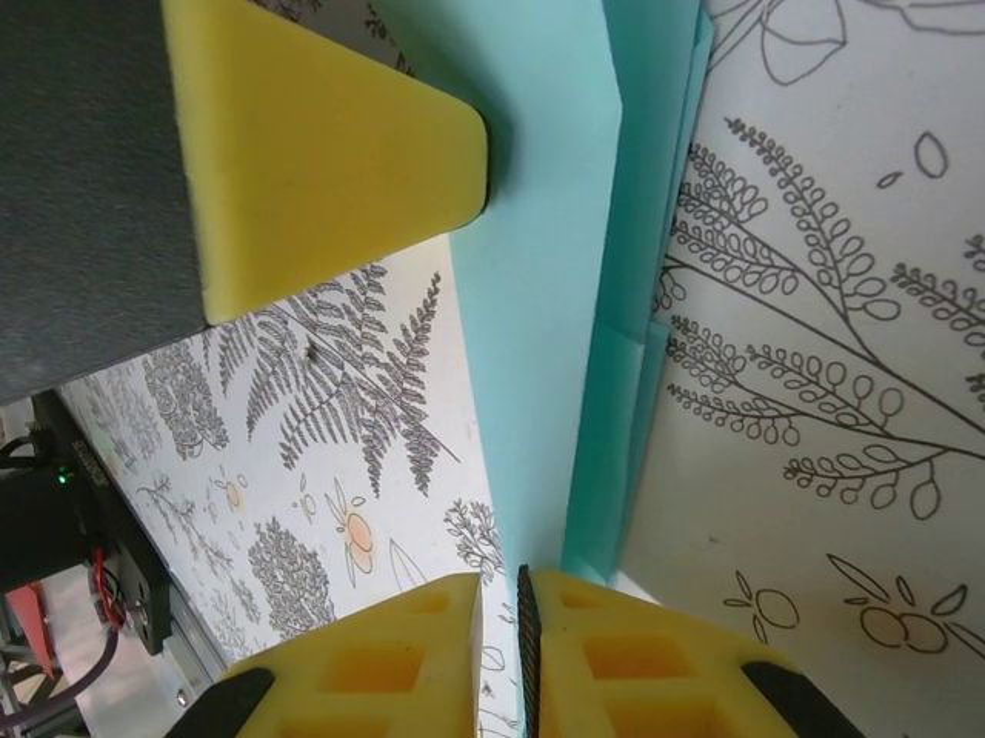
how far is the paper near (662, 39) away from the gripper tips
Measure in cm. ~8.0 cm
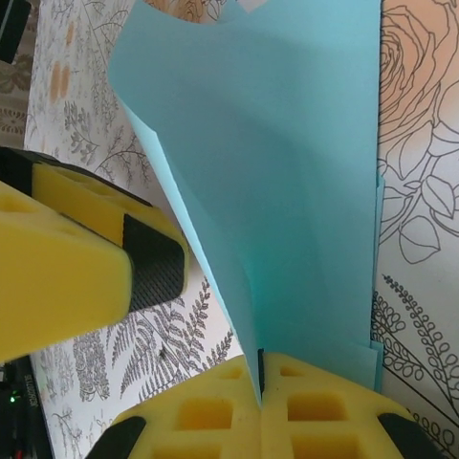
how far is the paper near (258, 102) away from the gripper tips
Measure in cm. ~7.6 cm
